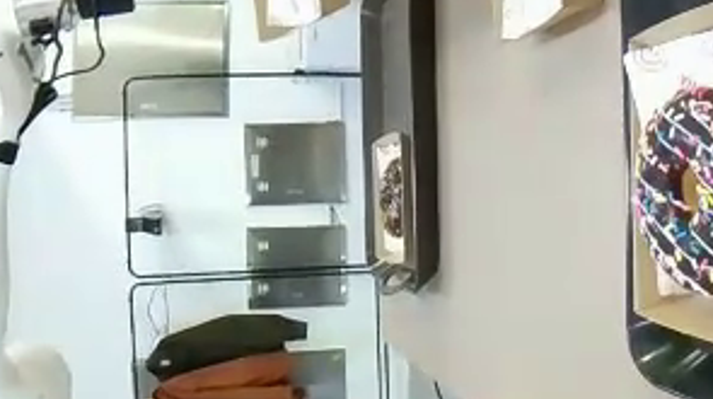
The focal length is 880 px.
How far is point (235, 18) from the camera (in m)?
4.354
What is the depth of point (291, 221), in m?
4.493
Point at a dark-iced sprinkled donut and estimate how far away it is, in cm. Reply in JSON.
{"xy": [704, 184], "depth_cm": 36.3}
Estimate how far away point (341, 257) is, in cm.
455.5
